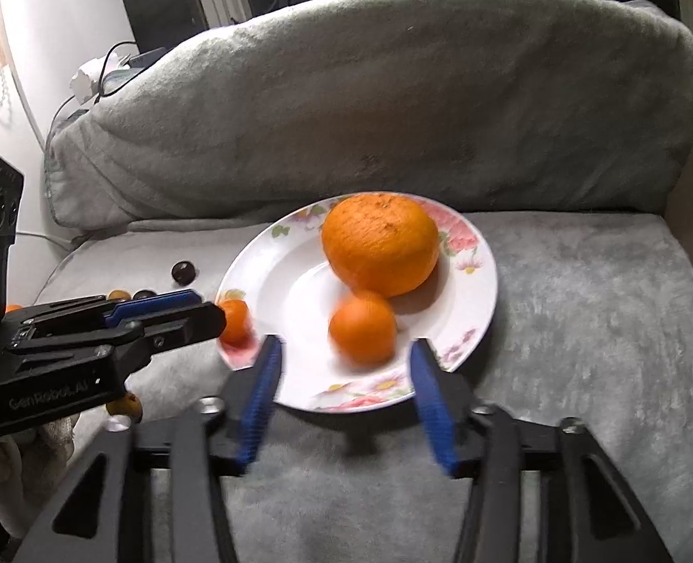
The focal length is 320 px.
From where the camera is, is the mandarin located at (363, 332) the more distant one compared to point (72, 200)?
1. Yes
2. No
2
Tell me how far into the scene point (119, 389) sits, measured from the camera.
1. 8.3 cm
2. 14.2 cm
1
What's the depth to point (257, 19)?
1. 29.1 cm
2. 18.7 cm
2
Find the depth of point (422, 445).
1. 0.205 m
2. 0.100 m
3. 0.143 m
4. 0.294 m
3
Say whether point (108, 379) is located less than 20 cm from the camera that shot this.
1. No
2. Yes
2
